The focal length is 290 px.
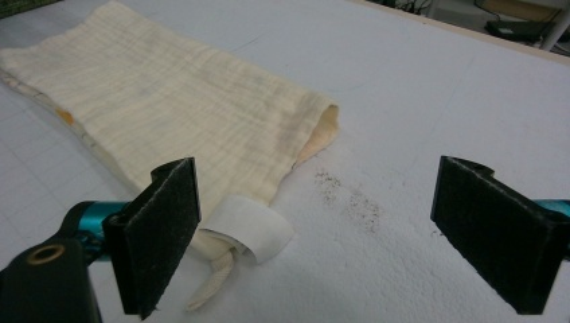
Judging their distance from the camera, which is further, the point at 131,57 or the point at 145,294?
the point at 131,57

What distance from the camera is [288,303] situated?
0.143 metres

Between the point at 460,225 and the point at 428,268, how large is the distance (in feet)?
0.279

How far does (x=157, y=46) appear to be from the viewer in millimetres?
305

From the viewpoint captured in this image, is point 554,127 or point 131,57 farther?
point 131,57

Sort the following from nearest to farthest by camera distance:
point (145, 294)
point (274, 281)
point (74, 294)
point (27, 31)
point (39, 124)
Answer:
1. point (74, 294)
2. point (145, 294)
3. point (274, 281)
4. point (39, 124)
5. point (27, 31)

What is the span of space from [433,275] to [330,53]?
0.772ft

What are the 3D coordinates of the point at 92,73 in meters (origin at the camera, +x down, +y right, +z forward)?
(-0.083, -0.180, 0.272)

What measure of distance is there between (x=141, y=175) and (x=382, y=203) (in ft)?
0.516

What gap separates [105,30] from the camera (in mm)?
325

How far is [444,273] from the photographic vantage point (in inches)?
6.10

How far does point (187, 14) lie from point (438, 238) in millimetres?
370

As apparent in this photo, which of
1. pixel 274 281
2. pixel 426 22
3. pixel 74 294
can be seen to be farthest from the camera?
pixel 426 22

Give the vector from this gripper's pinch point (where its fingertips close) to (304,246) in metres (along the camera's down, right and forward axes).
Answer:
(0.039, 0.002, 0.051)

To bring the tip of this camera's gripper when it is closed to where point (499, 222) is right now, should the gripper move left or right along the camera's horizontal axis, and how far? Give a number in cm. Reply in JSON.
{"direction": "right", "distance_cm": 4.4}

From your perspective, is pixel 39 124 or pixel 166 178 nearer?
pixel 166 178

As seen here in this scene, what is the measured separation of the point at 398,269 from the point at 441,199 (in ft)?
0.253

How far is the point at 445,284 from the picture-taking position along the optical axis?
15.1 cm

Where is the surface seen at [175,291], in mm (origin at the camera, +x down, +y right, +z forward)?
(65, -54, 146)

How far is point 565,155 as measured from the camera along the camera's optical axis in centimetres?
21.7

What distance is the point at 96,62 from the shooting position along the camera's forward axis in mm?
285

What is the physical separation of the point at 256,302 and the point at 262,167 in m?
0.086

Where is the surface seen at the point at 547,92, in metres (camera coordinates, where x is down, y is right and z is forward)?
(-0.065, 0.247, 0.271)

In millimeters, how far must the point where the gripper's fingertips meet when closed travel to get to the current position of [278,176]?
80

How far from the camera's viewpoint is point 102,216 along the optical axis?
73 mm

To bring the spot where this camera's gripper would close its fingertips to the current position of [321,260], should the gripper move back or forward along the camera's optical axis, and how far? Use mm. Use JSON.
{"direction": "forward", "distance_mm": 45}

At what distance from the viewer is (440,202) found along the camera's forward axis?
0.311 ft
